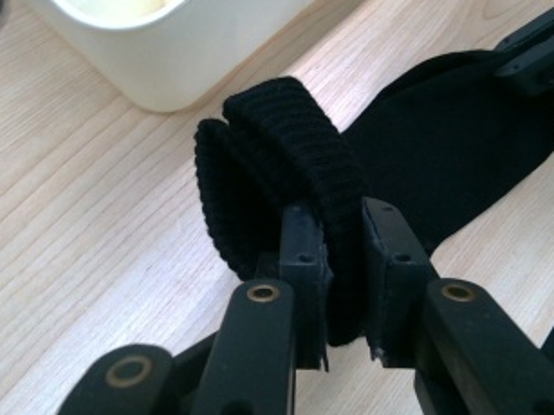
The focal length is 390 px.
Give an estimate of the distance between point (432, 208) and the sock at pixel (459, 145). 39 mm
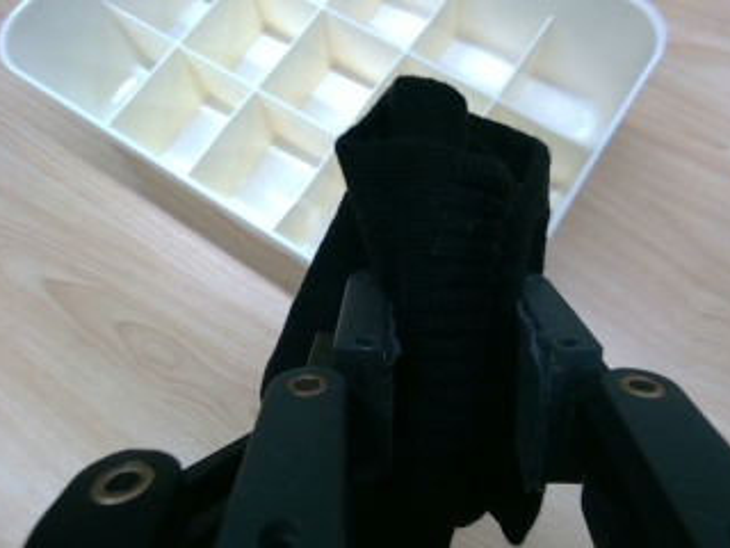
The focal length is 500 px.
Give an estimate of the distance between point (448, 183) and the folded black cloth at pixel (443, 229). 8 mm
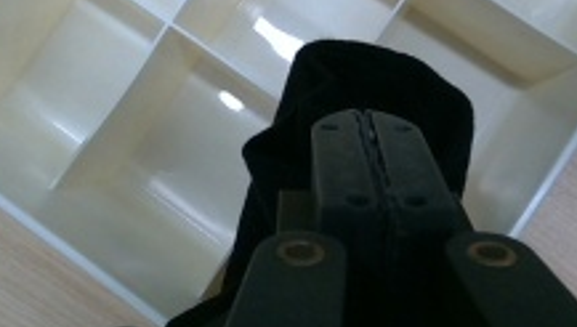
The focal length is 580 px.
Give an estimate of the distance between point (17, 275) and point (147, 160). 69 mm
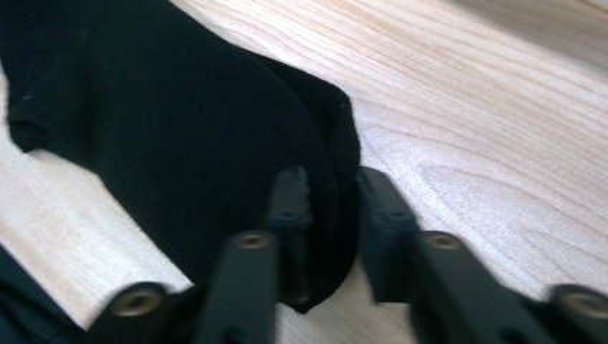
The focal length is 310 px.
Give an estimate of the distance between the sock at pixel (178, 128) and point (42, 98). 74 mm
